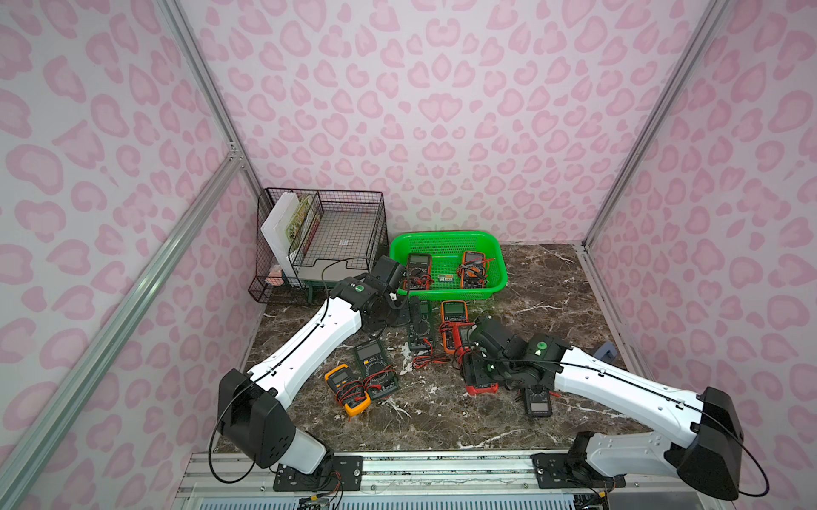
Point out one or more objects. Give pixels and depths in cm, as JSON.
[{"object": "yellow multimeter", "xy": [349, 392], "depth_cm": 82.6}, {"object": "dark green multimeter", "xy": [376, 363], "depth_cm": 89.3}, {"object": "black wire mesh rack", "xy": [306, 235], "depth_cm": 98.4}, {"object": "white board in rack", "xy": [274, 228], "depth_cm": 90.6}]
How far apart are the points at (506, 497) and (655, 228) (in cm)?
83.8
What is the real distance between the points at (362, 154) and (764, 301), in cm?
103.2
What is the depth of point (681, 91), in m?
0.81
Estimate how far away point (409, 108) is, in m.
0.89
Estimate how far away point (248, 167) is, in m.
0.99
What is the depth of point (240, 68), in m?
0.81
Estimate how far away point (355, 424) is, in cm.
82.4
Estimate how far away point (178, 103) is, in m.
0.74
